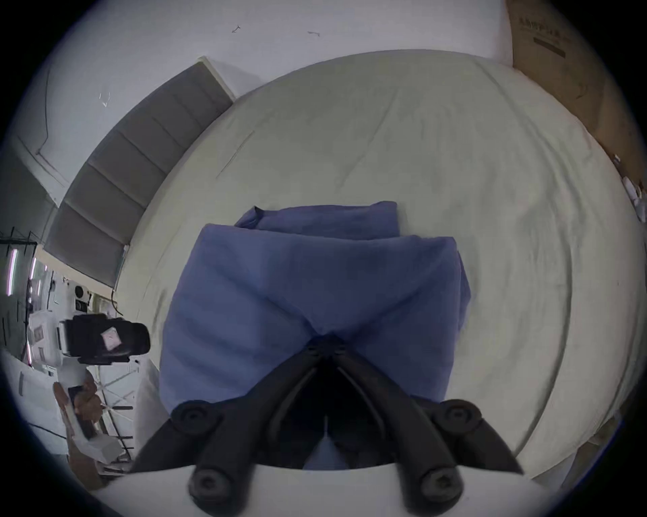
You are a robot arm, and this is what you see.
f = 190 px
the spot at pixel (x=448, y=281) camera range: 10.4 centimetres
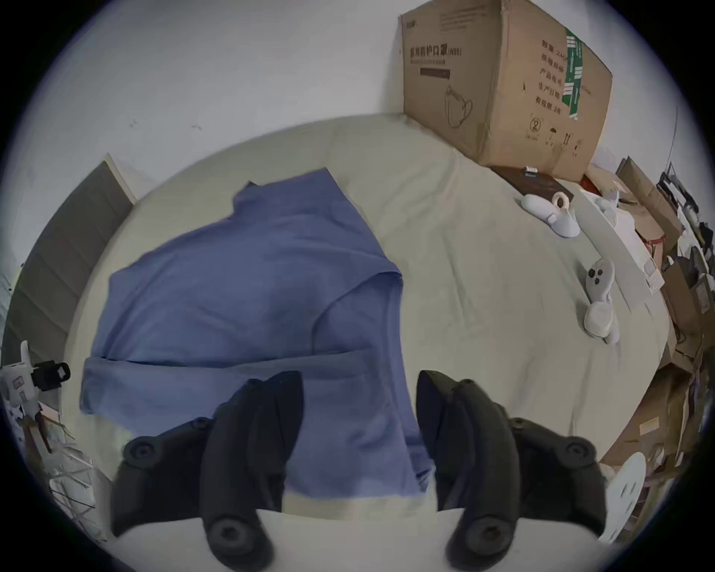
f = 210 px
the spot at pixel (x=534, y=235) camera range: 25.8 centimetres
